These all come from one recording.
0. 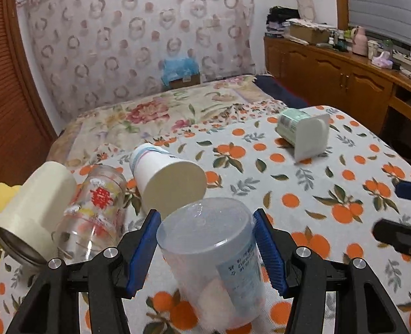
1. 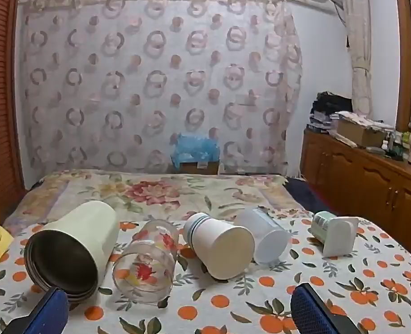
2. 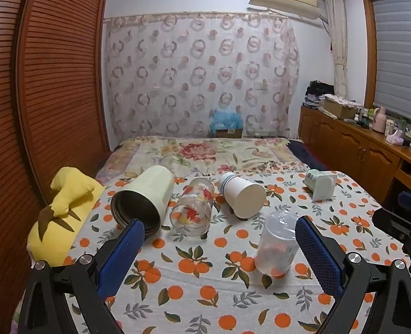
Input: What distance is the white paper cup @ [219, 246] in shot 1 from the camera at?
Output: 30.6 cm
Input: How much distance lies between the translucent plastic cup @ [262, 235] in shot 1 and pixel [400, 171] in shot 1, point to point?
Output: 142.4 cm
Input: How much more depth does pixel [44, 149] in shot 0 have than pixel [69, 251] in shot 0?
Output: 73.2 cm
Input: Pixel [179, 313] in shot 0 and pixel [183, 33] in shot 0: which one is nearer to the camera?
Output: pixel [179, 313] in shot 0
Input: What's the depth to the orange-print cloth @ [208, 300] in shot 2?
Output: 19.4 cm
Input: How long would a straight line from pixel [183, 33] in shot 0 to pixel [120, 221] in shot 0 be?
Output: 198.9 cm
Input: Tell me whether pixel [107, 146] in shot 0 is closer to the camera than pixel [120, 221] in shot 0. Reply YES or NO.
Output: NO
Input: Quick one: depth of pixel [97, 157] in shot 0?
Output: 76.2 cm
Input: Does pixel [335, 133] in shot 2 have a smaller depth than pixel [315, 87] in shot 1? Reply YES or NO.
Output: YES
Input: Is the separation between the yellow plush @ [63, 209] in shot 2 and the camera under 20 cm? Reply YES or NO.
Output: NO
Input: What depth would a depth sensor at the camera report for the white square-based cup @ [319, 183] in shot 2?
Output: 35.5 cm
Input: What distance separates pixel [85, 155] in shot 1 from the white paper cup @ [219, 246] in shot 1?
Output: 206.2 cm
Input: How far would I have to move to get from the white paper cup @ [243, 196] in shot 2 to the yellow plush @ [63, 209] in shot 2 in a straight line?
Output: 50.1 cm
